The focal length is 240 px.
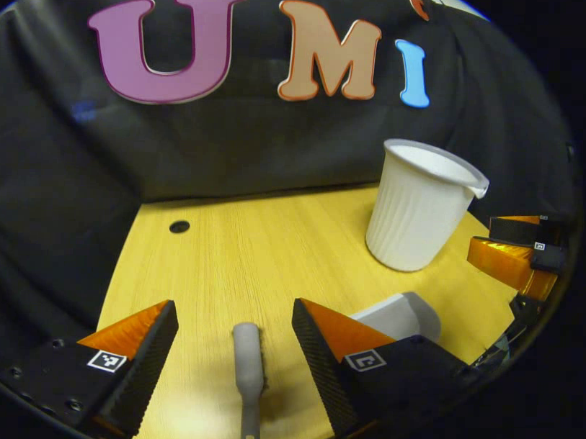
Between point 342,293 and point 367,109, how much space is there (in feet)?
1.390

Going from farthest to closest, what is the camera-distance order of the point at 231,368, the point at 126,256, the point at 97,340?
the point at 126,256, the point at 231,368, the point at 97,340

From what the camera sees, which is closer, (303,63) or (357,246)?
(303,63)

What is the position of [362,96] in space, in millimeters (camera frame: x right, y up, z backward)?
(165, 283, -409)

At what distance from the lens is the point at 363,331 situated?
0.355 feet

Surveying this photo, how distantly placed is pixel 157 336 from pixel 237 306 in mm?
280

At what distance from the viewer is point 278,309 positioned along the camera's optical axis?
0.356m

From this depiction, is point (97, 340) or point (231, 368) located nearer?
point (97, 340)

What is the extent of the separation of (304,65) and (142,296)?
552 mm

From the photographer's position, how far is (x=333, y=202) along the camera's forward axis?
0.597m

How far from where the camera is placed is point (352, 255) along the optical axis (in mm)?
472

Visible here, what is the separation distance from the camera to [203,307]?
33.8cm

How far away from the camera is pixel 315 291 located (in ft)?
1.288

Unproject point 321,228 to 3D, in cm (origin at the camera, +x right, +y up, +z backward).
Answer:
(6.4, -2.3, -52.0)

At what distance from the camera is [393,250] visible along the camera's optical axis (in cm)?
41.3

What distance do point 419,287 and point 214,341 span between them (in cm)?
39.7

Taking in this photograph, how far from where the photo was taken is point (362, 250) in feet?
1.597

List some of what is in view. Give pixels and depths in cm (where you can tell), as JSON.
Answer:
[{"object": "grey dustpan", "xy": [397, 316]}, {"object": "small grey broom", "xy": [248, 369]}, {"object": "white ribbed garbage bin", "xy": [419, 214], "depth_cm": 34.1}]
